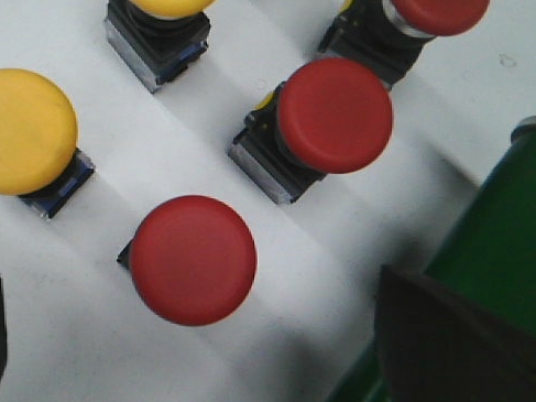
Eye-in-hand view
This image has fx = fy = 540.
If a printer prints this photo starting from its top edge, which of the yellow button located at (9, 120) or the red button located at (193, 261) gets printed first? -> the yellow button
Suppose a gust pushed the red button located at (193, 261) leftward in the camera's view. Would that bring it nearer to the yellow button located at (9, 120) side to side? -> yes
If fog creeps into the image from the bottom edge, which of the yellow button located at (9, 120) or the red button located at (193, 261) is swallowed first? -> the red button
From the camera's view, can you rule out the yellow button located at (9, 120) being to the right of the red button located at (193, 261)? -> yes
